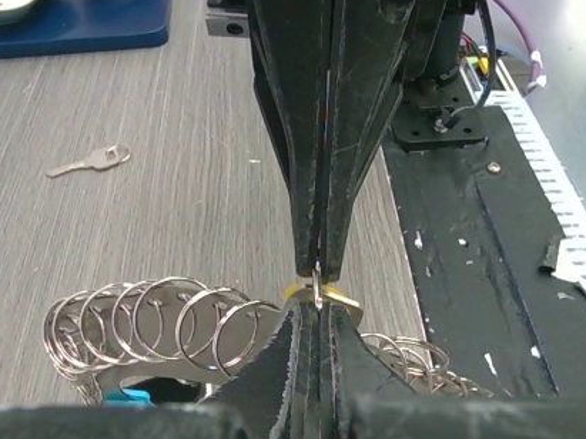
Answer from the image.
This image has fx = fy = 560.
Where along the depth axis is the point at [208, 225], counting from the camera? Give it in inches. Format: JSON
Answer:
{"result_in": 15}
Which of the two, the point at [395, 285] or the point at [134, 133], is further from the camera? Format: JSON
Answer:
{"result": "point at [134, 133]"}
Depth-wise, the point at [378, 245] or the point at [17, 32]: which comes first? Format: JSON
Answer:
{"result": "point at [378, 245]"}
From this vantage point, how far off is the point at [569, 334]? Give it in inches. Format: JSON
Answer:
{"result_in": 12}
Give the 3D distance separating the point at [378, 245] and the point at [208, 225]. Give it in inches. Format: JSON
Answer:
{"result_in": 4}
Please tell me the depth of the point at [91, 134] as seen from the camera. Give it in inches. Format: JSON
Answer:
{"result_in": 18}
how far away is the point at [91, 134] from the point at [569, 334]
Give it in inches. Format: JSON
Answer:
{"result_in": 15}
